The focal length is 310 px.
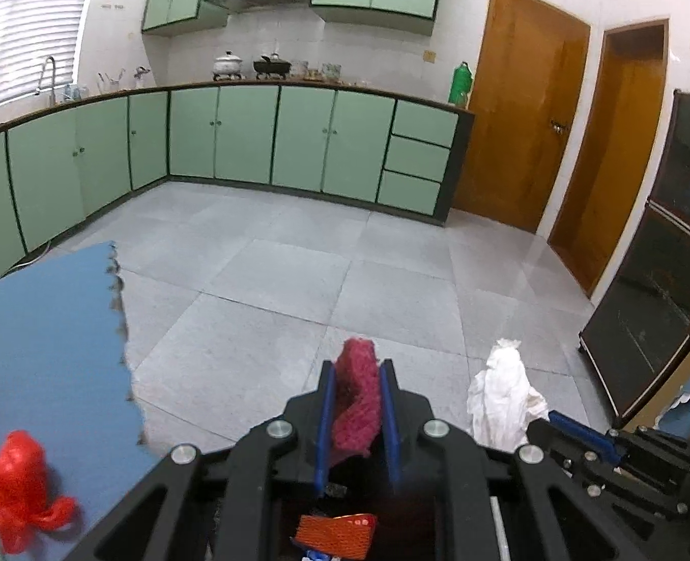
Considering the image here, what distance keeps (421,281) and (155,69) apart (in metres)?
2.917

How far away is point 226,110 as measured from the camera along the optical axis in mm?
1809

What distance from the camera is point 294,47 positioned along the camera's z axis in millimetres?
1953

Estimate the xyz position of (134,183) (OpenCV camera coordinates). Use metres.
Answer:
(-1.496, -0.701, 1.776)

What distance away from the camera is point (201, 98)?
1.780 metres

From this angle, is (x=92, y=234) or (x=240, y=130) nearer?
(x=92, y=234)

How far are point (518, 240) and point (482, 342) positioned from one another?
4.568ft

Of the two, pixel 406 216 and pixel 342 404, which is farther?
pixel 406 216

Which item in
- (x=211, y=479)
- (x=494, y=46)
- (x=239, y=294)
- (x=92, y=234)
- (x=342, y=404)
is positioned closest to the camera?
(x=211, y=479)

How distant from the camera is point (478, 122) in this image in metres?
2.004

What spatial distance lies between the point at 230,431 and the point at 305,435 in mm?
722

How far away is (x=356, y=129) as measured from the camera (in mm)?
1742

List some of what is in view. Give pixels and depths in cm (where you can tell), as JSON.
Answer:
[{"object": "dark glass cabinet", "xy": [681, 277]}, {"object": "dark red cloth wad", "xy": [356, 405], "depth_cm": 10.1}, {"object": "blue-covered table", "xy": [34, 343]}]

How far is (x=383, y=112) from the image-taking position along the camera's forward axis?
5.435 feet

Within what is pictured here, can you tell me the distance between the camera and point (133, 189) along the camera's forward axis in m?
1.791

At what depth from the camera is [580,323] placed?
1272 mm

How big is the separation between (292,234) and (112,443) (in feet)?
4.812

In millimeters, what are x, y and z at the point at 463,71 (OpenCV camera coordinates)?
(749, -1370, 1596)
